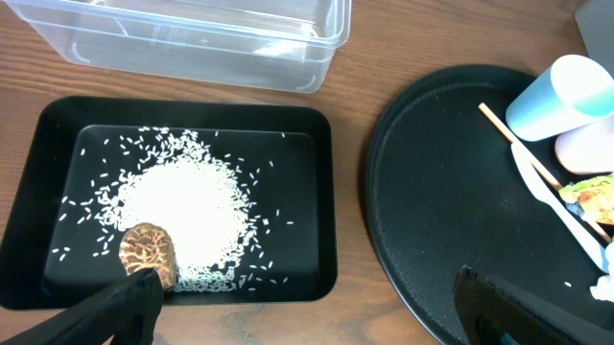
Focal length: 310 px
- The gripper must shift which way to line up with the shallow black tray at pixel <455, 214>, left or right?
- Right.
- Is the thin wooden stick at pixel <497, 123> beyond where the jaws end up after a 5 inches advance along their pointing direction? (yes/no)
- Yes.
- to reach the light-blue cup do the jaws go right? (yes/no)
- Yes.
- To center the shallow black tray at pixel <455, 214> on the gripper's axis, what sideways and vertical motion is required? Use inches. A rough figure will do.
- Right: 6 inches / down: 5 inches.
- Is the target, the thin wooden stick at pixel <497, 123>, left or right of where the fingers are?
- Right.
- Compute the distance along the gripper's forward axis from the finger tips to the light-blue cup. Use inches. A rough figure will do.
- ~9 inches.
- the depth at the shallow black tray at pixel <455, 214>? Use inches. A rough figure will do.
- ~14 inches.
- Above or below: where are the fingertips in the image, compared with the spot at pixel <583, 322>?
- Above.
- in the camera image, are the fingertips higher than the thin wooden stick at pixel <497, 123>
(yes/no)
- No.
